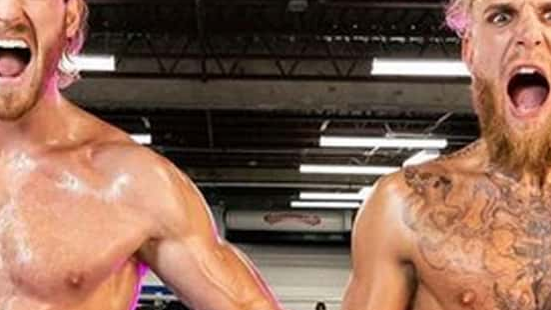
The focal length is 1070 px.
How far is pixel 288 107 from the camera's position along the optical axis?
43.7 feet

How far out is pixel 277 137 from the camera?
57.9 feet

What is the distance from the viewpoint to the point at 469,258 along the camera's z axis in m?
1.86

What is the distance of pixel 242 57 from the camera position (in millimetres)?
13463

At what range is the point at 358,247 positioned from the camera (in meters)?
1.95

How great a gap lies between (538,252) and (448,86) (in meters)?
11.3

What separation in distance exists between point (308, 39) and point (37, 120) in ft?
38.0

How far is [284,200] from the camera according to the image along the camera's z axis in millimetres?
24853

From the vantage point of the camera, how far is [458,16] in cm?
200

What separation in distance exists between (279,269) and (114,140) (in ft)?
75.2

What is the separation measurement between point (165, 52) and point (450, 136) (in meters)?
5.17

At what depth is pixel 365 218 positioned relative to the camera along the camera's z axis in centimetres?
196

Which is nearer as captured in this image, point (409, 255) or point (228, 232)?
point (409, 255)

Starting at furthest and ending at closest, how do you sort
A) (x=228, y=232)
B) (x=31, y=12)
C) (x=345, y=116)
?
(x=228, y=232)
(x=345, y=116)
(x=31, y=12)

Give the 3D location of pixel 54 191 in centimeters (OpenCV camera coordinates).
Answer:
(-38, 6, 182)

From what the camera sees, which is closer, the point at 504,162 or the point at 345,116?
the point at 504,162

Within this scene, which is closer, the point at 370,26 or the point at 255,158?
the point at 370,26

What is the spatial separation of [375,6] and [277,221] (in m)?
13.1

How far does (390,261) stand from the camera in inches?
75.4

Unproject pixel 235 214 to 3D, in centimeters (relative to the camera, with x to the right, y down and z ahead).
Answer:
(-91, 134, 2400)

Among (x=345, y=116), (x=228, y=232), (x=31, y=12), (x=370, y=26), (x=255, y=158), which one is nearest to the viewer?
(x=31, y=12)

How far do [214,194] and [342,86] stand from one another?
10.9 m

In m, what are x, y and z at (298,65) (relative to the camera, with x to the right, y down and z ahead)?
(0.30, -1.15, 13.85)
